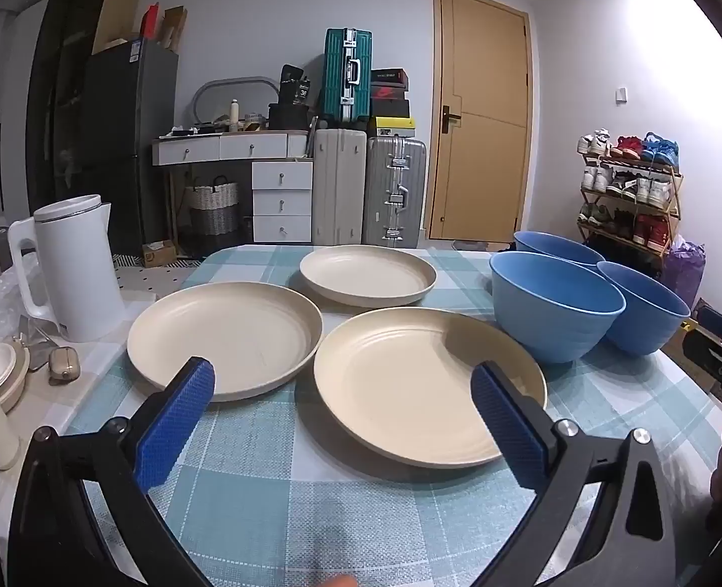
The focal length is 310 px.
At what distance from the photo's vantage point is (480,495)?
0.189 m

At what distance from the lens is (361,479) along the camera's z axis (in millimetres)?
206

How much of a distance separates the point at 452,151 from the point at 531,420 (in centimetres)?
302.2

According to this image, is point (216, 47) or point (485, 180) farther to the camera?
point (485, 180)

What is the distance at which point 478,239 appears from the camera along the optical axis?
10.061ft

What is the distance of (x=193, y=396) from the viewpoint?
8.8 centimetres

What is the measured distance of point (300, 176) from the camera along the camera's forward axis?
1980mm

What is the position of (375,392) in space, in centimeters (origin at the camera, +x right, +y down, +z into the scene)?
(1.5, 9.8, 29.3)

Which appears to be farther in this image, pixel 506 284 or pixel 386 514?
pixel 506 284

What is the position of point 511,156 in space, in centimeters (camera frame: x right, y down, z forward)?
(158.6, -137.8, 267.6)

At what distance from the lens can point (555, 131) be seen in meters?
2.244

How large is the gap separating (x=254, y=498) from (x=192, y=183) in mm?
2763

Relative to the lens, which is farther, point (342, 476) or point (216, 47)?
point (216, 47)

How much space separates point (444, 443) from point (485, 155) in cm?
307.8

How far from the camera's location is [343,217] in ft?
7.039

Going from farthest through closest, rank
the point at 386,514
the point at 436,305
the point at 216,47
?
the point at 216,47 > the point at 436,305 > the point at 386,514

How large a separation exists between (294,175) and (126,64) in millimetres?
1683

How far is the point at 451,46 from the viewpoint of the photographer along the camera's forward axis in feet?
6.936

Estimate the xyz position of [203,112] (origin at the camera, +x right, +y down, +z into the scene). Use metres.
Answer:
(-1.367, -1.568, 2.086)

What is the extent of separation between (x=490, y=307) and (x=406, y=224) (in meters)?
1.797

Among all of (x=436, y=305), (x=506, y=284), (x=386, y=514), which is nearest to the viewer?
(x=386, y=514)

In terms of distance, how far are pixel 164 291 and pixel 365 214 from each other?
146.1 centimetres

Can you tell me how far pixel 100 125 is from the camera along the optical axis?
4.666 feet
